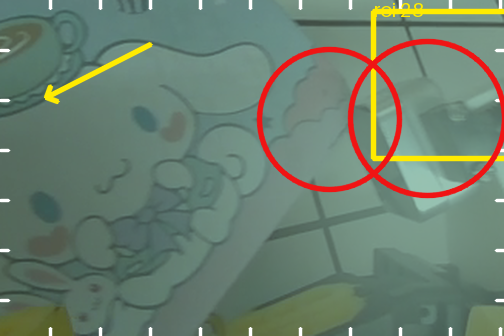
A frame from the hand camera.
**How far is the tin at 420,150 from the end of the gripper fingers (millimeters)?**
102 mm

